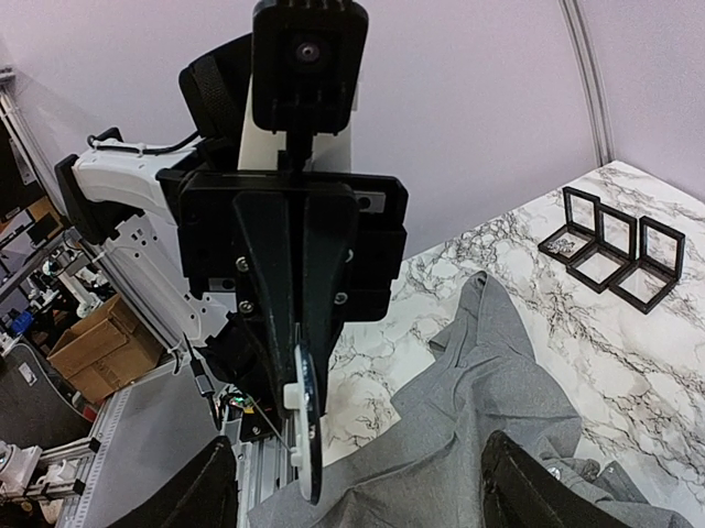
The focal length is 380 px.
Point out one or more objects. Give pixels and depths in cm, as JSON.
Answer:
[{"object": "brooch", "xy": [307, 440], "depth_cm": 7.8}]

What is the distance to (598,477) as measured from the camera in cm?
21.8

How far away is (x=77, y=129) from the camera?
52.2 cm

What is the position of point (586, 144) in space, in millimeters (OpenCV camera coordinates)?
(484, -246, 655)

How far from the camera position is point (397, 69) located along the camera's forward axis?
0.552 metres

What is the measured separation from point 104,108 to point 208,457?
26.49 inches

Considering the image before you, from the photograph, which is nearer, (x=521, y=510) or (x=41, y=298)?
(x=521, y=510)

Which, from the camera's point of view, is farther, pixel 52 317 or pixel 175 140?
pixel 52 317

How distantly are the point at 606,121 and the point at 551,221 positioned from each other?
276 mm

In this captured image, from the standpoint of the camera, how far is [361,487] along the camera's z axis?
1.118ft

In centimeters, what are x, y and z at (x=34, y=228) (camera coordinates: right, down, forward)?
(-334.5, -36.0, 293.4)

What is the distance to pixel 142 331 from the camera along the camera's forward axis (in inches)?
30.33

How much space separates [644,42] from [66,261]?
4.232 feet

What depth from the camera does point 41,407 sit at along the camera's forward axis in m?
1.096

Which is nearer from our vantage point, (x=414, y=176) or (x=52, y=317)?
(x=414, y=176)

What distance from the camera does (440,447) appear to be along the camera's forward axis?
33.6 centimetres

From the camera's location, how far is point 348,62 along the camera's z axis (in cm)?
11.0

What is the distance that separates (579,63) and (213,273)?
0.747 m
